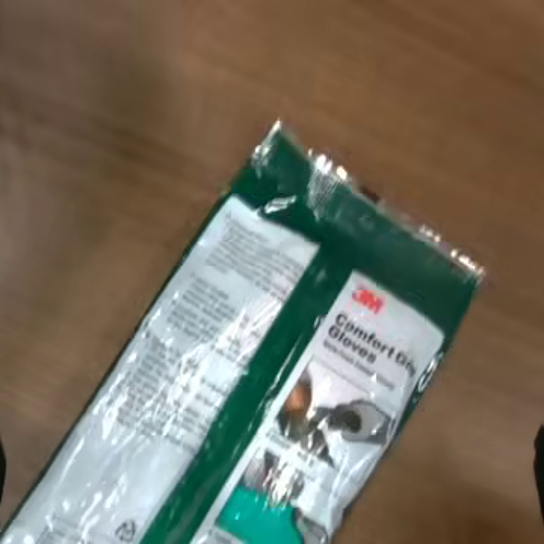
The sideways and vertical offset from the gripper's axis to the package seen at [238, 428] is 1.9 centimetres to the left and 9.1 centimetres down.
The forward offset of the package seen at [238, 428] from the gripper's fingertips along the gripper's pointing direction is 10.0 centimetres.
